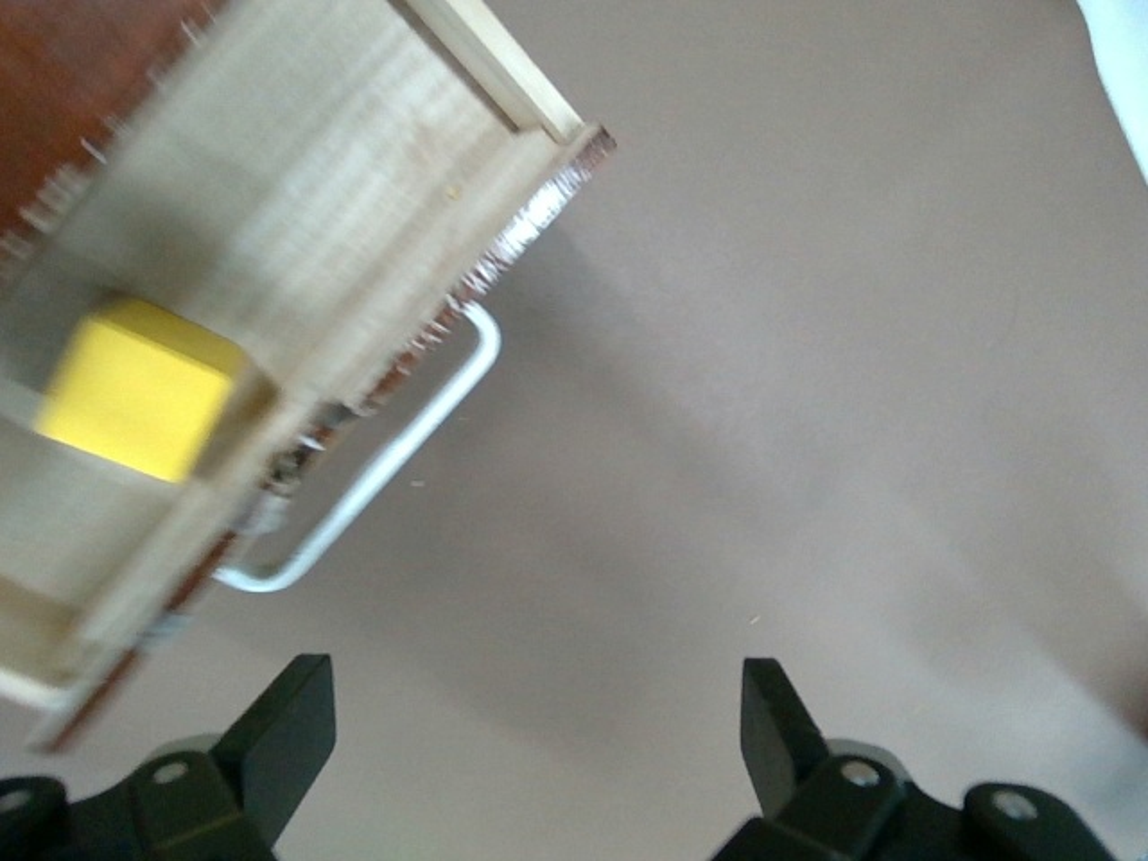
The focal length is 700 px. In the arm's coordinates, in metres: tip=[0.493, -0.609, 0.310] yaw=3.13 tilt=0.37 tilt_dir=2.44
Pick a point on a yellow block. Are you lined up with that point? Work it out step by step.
Yellow block: at (140, 384)
Where the gripper would land: (422, 389)
Offset right in the image ≈ -0.118 m
Offset up in the image ≈ 0.048 m
Image right, in the arm's axes = (cos(yaw), sin(yaw)) = (cos(3.13), sin(3.13)) = (-1.000, 0.012)
Image up, in the arm's axes = (-sin(yaw), cos(yaw)) = (-0.012, -1.000)
Move = offset right × image right + offset up × image up = -0.118 × (-1.000, 0.012) + 0.048 × (-0.012, -1.000) = (0.117, -0.049) m
Goal = tip + move = (0.493, -0.609) + (0.117, -0.049) = (0.610, -0.658) m
Length of the move = √(0.117² + (-0.049)²) = 0.127 m
Lined up (within 0.02 m)? 0.127 ≥ 0.02, so no
